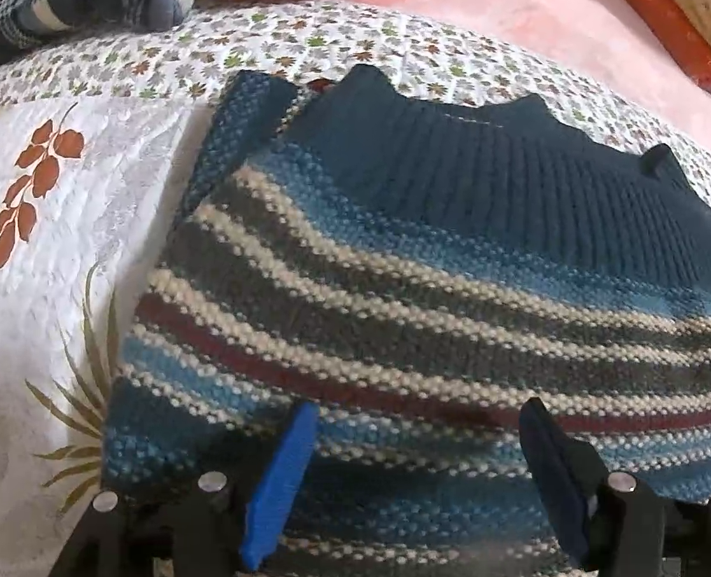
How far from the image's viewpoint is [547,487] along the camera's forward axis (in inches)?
3.23

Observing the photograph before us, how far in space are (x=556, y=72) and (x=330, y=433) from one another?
1.111 ft

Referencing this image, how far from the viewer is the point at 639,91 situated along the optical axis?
0.319 m

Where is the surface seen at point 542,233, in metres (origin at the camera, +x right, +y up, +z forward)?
(0.082, 0.025, 0.159)

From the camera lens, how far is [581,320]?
0.144 m

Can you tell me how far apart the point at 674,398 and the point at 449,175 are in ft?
0.481

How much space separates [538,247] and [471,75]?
0.527 feet

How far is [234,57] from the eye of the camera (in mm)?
219

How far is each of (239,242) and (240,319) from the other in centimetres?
2.6

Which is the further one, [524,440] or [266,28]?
[266,28]

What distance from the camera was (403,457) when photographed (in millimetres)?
117

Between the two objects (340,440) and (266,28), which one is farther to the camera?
(266,28)

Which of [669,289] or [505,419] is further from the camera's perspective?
[669,289]

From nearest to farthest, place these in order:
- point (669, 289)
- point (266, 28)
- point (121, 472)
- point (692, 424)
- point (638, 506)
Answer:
1. point (638, 506)
2. point (121, 472)
3. point (692, 424)
4. point (669, 289)
5. point (266, 28)

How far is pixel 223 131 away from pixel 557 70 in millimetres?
293

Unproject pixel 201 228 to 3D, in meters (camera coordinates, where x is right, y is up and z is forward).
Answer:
(-0.052, 0.020, 0.124)

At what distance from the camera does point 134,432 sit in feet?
0.325

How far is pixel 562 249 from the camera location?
157 mm

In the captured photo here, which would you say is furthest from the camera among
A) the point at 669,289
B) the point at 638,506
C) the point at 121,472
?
the point at 669,289

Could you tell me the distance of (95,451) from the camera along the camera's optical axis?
0.420 feet

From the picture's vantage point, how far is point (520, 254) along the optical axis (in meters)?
0.154

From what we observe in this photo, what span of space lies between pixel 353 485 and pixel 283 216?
0.307 feet

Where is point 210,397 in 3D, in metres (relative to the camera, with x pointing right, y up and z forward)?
(-0.046, -0.033, 0.112)
